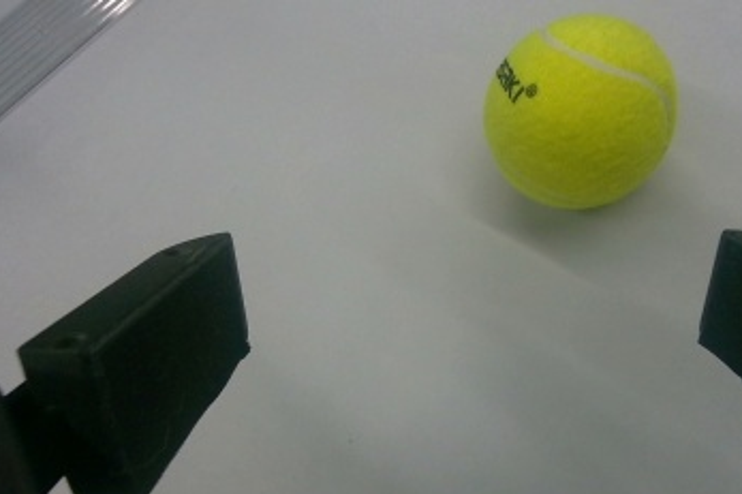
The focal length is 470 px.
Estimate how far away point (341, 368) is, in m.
0.179
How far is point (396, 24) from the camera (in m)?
0.259
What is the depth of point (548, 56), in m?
0.142
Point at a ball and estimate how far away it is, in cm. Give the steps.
Position in the image: (580, 107)
Edges: (484, 111), (676, 111)
Size in pixels = 676 − 484 = 192 px
Real size ≈ 6.1 cm
Depth = focal length × real size ÷ size in pixels = 470 × 6.1 ÷ 192 = 14.9 cm
